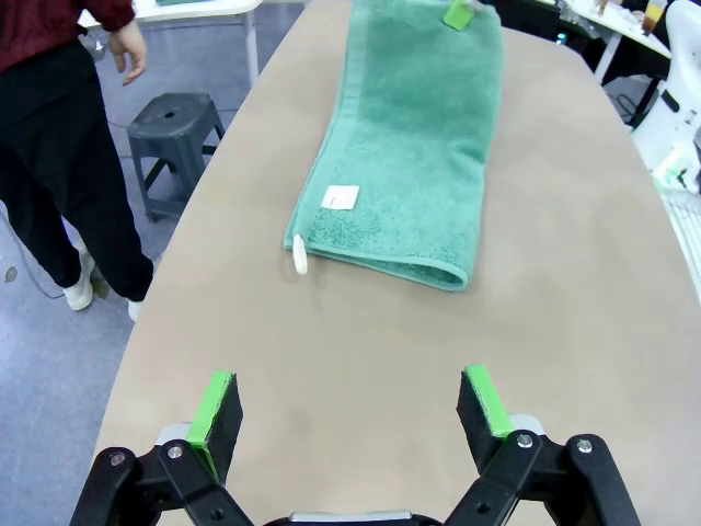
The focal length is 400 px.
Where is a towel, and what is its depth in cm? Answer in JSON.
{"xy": [411, 143], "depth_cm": 41.2}
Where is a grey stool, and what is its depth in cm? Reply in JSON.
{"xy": [170, 121], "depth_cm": 116.8}
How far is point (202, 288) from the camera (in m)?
0.323
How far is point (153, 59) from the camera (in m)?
2.210
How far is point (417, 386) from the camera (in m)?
0.289
